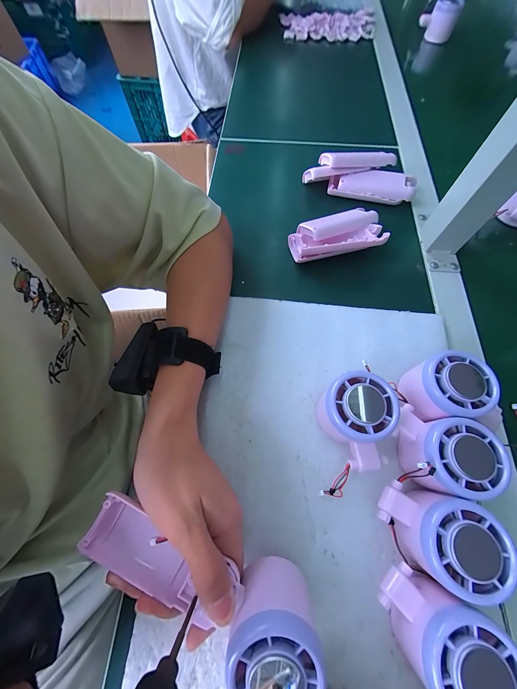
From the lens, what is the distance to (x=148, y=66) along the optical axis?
1.15 meters

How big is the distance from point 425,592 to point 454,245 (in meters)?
0.35

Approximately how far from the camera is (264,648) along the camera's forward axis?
140mm

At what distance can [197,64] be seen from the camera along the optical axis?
0.71 meters

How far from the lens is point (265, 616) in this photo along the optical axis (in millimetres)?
147

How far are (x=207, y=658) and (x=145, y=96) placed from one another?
6.175ft

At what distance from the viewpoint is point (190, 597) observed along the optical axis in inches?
6.71

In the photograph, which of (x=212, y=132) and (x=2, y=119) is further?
(x=212, y=132)

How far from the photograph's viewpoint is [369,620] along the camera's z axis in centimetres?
19.3

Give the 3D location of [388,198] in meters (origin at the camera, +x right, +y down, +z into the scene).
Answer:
(0.180, -0.203, 0.357)

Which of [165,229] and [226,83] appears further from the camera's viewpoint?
[226,83]

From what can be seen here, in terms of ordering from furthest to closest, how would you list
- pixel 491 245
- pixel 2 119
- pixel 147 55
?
pixel 147 55 > pixel 491 245 > pixel 2 119

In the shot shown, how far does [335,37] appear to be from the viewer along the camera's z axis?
24.94 inches

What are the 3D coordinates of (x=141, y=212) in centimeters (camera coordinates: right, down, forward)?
(-10.0, -11.3, 22.0)

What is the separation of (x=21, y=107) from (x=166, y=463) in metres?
0.23

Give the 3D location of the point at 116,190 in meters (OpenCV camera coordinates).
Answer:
(-0.110, -0.119, 0.199)

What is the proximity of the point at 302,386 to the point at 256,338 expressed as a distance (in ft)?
0.23

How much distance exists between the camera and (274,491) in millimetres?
224

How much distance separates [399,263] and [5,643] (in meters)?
0.45

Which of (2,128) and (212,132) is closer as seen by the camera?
(2,128)

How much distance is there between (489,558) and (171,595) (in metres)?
0.21

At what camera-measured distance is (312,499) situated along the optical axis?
22.2 cm

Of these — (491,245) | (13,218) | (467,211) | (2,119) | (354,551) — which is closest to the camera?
(2,119)
